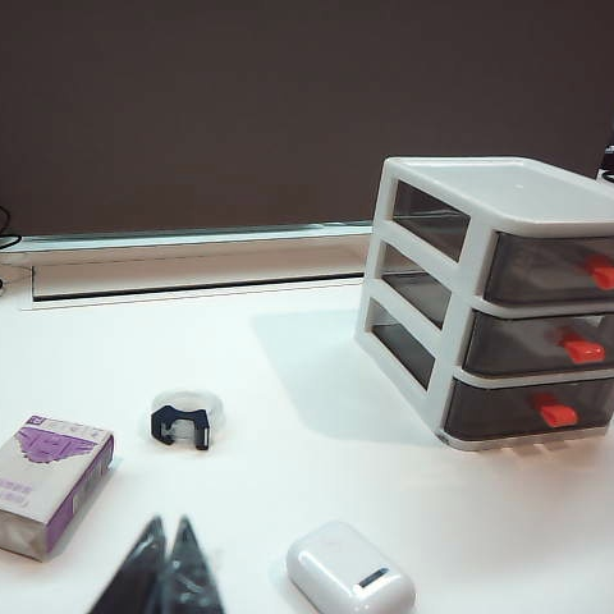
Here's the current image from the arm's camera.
(1) Current distance from fingertips to the drawer near <530, 409>?
Solution: 35.2 centimeters
(2) Hey, is the white-and-purple box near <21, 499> within 40 centimeters of your fingertips right now?
Solution: yes
(3) Q: how far are the fingertips from the small black clip?
Solution: 27.9 centimeters
